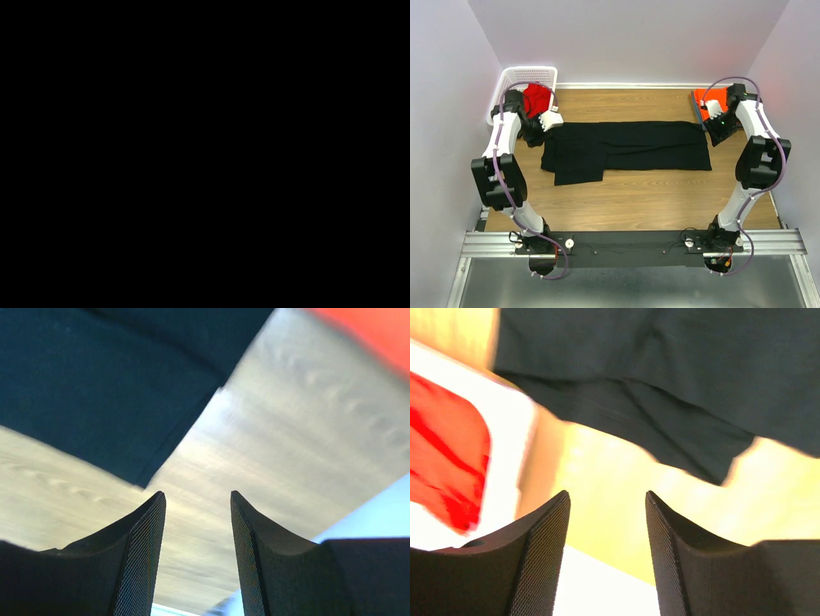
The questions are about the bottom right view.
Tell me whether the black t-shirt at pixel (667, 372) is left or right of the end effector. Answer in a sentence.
The lateral correction needed for the black t-shirt at pixel (667, 372) is to the right.
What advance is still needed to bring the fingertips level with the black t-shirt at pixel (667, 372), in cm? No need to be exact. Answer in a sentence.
Only counting the approach direction, the black t-shirt at pixel (667, 372) is forward of the fingertip plane by 11 cm.
